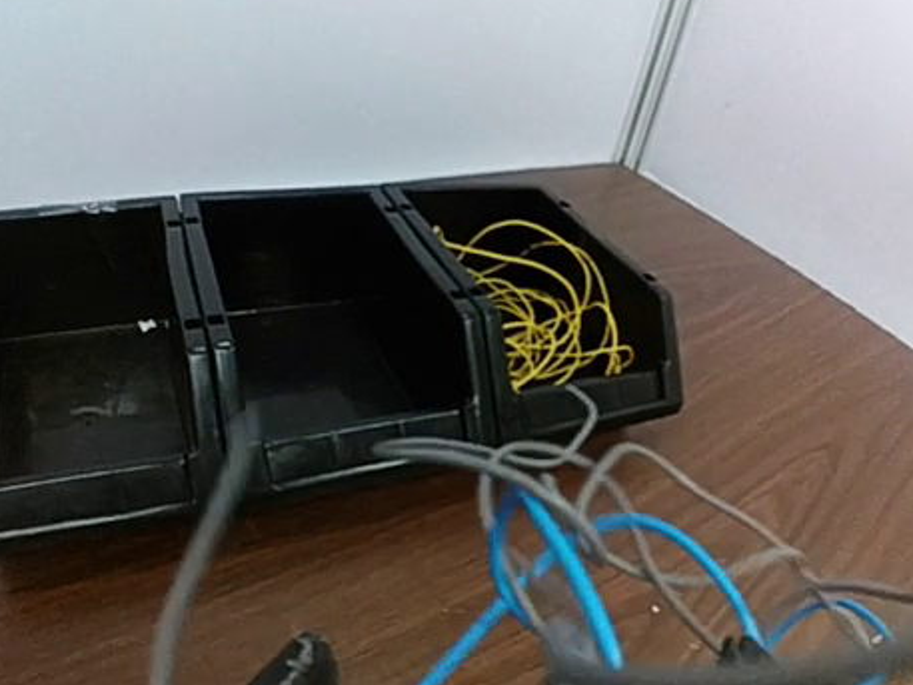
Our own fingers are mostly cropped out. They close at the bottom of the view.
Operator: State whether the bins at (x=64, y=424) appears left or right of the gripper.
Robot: Left.
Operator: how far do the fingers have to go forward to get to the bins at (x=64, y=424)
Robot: 16.8cm.
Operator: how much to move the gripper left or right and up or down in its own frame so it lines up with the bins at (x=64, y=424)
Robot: 22.7cm left, then 7.2cm down.
